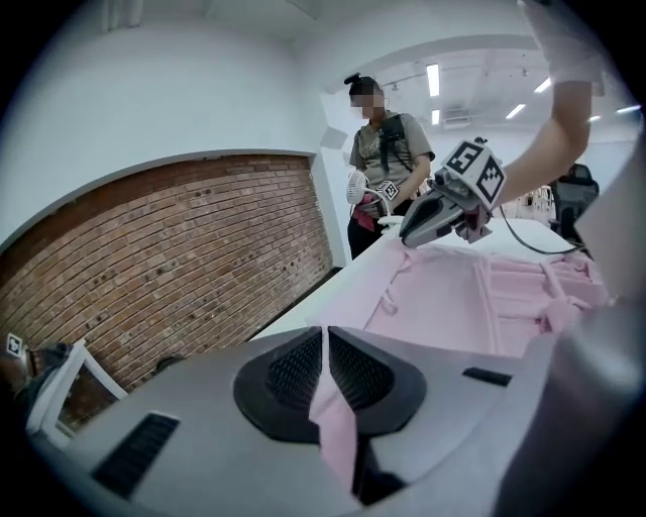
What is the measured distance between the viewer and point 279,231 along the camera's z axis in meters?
1.298

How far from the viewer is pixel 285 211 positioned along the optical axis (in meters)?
1.338

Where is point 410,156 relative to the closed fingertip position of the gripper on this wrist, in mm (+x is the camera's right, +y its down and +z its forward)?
(435, -550, 535)

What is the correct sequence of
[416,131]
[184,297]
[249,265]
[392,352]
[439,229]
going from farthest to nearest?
[249,265] > [184,297] > [416,131] > [439,229] > [392,352]

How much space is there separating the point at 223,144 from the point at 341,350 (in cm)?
122.7

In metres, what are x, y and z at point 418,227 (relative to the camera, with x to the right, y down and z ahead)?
(0.151, -0.040, 0.220)

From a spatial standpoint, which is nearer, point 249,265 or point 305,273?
point 249,265

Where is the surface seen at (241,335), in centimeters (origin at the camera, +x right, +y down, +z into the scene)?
(-64.8, 65.8, 102.6)

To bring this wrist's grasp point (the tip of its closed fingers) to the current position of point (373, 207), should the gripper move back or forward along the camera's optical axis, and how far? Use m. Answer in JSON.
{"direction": "forward", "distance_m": 0.593}

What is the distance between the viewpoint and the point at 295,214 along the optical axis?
143.2 centimetres

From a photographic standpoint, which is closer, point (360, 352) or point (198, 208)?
point (360, 352)

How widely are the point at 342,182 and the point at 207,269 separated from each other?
157.5 centimetres

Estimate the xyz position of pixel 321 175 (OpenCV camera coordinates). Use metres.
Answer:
(-0.028, -0.819, 1.513)

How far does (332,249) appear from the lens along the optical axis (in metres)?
1.848

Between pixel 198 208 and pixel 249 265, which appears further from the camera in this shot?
pixel 249 265

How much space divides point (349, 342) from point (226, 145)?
1227 millimetres

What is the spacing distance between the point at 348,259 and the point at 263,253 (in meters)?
1.010

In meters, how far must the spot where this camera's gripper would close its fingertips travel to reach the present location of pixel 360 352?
0.041

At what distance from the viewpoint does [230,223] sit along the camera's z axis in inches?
38.40

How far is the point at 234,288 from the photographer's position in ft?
3.294

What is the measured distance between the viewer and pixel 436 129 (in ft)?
11.314

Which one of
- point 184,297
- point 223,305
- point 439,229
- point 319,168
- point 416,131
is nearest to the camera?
point 439,229

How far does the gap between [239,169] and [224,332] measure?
1.227 meters

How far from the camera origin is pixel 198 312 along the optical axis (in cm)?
79.4

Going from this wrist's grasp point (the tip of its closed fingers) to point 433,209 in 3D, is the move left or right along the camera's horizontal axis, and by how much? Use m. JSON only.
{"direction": "right", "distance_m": 0.186}

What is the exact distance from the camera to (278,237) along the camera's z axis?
1294 mm

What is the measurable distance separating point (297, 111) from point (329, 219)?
120.1 centimetres
